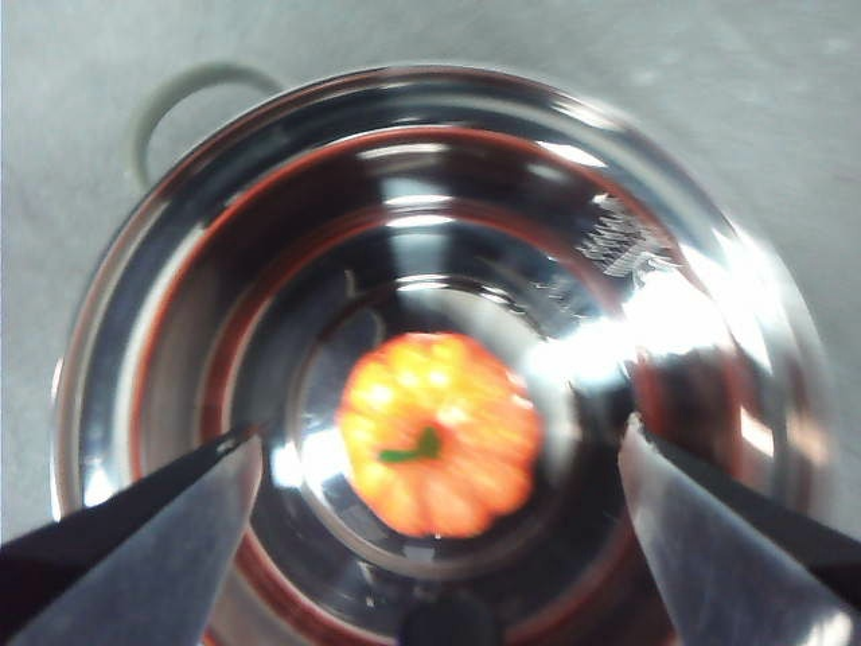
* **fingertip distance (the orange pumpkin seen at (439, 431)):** 3.2 inches
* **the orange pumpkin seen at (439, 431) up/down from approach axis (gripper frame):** 1.6 inches down
